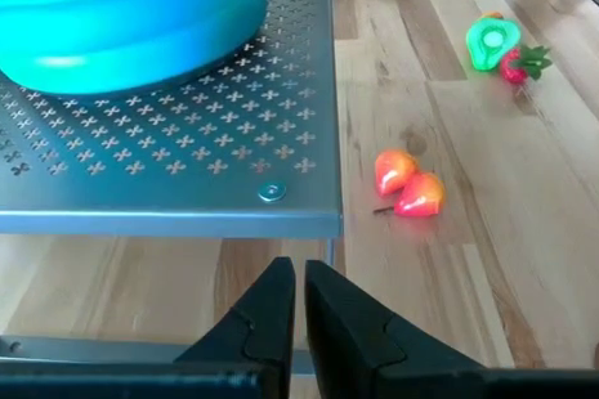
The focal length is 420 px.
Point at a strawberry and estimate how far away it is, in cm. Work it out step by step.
Pixel: (526, 61)
Edges: (519, 46), (530, 77)
Span in the image = √((530 - 519)² + (77 - 46)²) = 33 px
Real span ≈ 3.2 cm
Distance = focal length × real span / span in the image = 420 × 3.2 / 33 = 40.7 cm
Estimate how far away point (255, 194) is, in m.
0.140
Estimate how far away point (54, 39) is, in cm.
15.4
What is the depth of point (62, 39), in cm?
15.4
